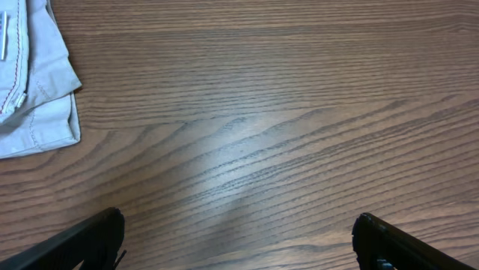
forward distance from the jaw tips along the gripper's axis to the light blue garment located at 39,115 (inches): 4.1
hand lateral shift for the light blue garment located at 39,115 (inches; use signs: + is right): -6.2
